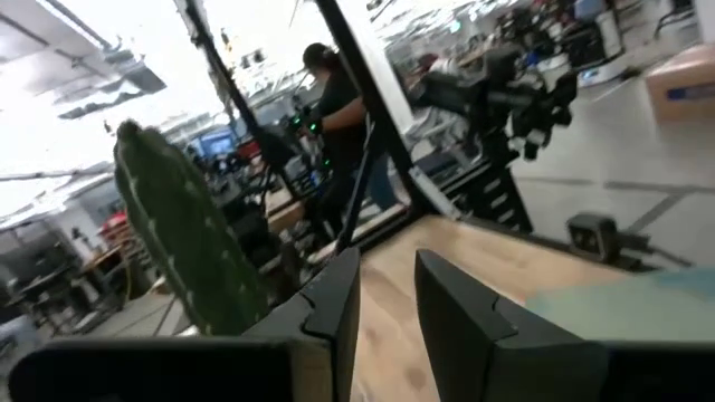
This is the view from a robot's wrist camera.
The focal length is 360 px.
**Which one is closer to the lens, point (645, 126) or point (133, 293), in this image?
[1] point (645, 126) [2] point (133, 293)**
1

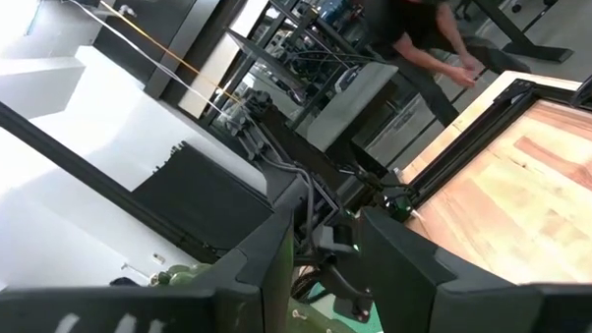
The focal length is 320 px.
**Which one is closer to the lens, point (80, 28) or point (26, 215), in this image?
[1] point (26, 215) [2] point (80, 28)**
1

